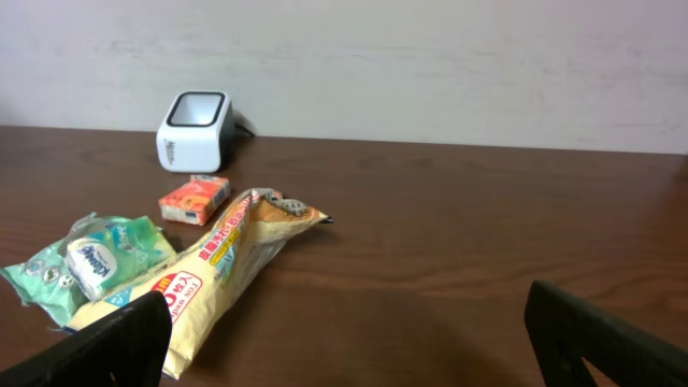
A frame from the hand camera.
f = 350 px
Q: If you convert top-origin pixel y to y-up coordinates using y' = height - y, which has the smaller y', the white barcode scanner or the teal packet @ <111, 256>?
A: the teal packet
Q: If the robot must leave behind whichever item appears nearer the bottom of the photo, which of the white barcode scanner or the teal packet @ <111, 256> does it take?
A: the white barcode scanner
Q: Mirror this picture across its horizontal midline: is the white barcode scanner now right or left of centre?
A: left
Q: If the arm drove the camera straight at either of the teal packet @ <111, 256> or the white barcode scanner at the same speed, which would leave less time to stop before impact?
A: the teal packet
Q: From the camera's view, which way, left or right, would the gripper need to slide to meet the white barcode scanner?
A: left
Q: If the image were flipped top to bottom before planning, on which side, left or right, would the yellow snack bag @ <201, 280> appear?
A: left
